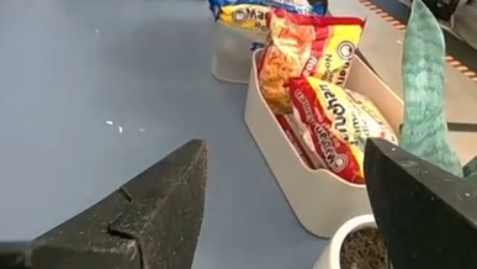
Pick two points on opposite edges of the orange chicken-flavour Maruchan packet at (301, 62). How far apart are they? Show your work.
Physical span ≈ 9.4 cm
Endpoints: (262, 55), (347, 71)
Span in pixels = sqrt((347 - 262)^2 + (71 - 55)^2) = 86 px
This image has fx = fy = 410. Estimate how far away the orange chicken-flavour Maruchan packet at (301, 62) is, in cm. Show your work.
Depth = focal length * physical span / span in pixels = 410 * 9.4 / 86 = 44.8 cm
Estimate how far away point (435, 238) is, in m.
0.07
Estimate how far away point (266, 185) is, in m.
0.39
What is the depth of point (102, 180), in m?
0.35
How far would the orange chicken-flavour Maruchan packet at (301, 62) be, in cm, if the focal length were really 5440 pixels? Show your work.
Depth = focal length * physical span / span in pixels = 5440 * 9.4 / 86 = 594.6 cm
